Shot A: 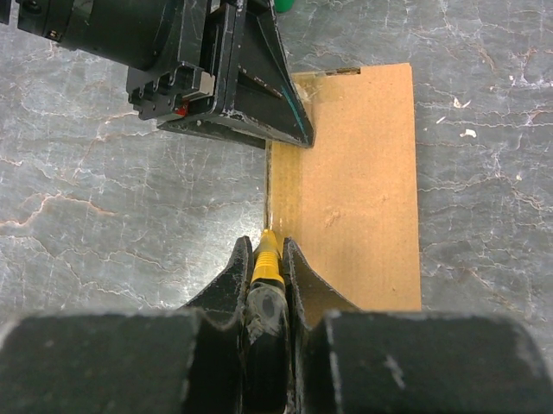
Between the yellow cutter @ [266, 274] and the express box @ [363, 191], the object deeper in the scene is the express box.
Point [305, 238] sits 213 millimetres from the camera.
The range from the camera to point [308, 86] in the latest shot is 224 millimetres.
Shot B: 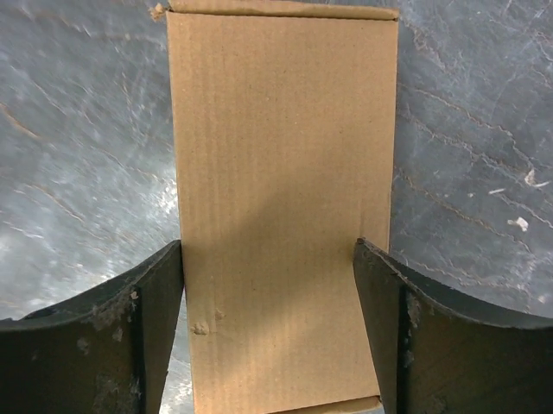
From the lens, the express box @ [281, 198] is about 138 millimetres away.
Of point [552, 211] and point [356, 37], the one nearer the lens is point [356, 37].
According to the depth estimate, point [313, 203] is 141 millimetres from the camera.
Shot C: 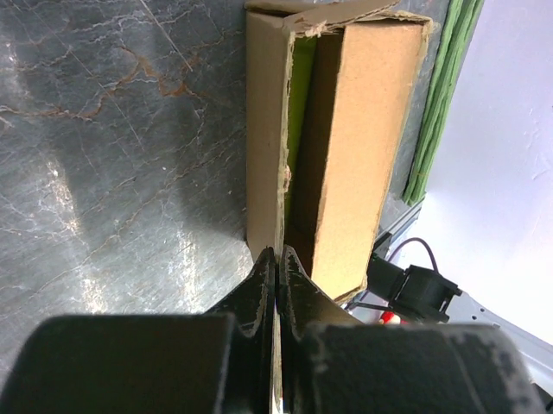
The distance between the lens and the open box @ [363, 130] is 170 millimetres.
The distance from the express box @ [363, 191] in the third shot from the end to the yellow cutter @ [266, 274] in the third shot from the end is 128 millimetres.
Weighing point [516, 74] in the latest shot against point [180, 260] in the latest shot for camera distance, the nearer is point [180, 260] in the latest shot.
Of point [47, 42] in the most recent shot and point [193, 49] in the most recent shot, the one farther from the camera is point [193, 49] in the most recent shot.
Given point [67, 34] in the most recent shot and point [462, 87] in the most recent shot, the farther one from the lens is point [462, 87] in the most recent shot.
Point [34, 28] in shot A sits 140 millimetres from the camera.
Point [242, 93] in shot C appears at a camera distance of 222 millimetres.
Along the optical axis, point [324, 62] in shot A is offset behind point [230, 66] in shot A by 125 millimetres.
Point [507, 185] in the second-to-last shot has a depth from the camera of 181 millimetres.
